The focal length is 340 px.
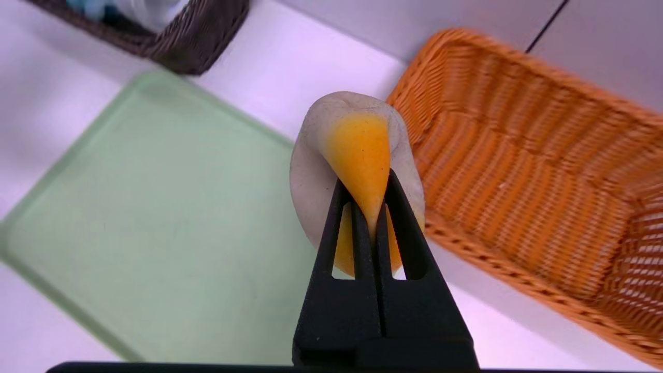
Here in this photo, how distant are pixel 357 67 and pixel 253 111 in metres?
0.140

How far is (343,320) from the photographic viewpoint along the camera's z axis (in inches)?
2.60

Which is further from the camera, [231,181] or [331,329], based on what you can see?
[231,181]

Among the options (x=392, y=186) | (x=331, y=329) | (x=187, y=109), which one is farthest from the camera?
(x=187, y=109)

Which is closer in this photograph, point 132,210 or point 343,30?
point 132,210

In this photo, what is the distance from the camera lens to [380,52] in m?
0.425

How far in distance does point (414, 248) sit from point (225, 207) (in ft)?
1.017

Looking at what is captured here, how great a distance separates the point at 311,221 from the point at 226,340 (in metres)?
0.248

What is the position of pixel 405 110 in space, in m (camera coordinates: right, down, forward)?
(0.068, -0.074, 0.317)

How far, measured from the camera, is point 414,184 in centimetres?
13.7

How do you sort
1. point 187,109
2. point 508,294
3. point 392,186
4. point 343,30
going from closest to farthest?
1. point 392,186
2. point 508,294
3. point 187,109
4. point 343,30

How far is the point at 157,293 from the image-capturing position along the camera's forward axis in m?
0.339

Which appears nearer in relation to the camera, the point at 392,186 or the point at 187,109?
the point at 392,186

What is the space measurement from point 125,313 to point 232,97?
26.3cm

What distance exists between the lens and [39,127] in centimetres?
40.4

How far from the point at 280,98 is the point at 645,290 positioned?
0.405 meters

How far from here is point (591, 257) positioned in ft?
1.070

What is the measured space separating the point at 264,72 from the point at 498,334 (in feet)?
1.275

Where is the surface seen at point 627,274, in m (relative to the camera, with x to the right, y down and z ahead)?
(0.271, 0.080, 0.308)

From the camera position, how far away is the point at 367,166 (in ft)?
0.337

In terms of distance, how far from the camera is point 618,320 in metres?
0.265

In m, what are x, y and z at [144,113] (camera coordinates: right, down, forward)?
(-0.229, -0.091, 0.403)

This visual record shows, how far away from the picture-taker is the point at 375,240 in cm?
9.1
